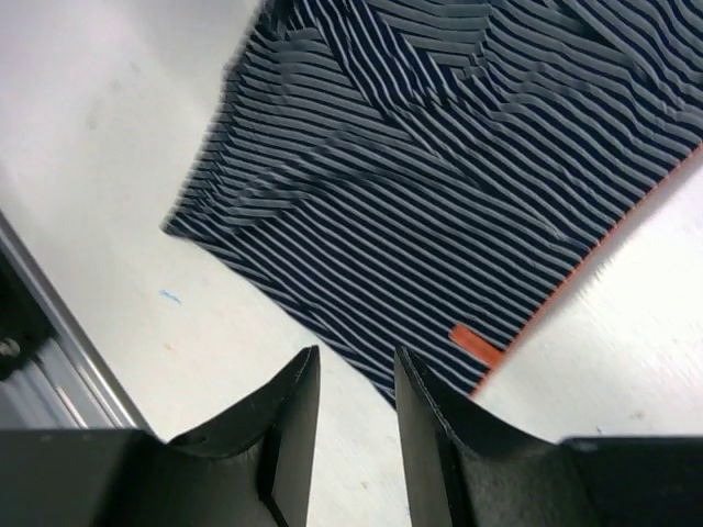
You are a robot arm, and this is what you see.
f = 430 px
Prompt: Which sits closer to the camera, the spot at (321,40) or the spot at (42,292), in this frame?
Response: spot at (321,40)

Prompt: How far away does the orange tag sit from the point where this was shot in cm? Number only.
Response: 24.3

Prompt: How far is the spot at (51,365) beyond the spot at (582,55) as seen from the camera in cm? Number only.
Response: 12.4

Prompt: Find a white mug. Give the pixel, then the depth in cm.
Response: Not in the image

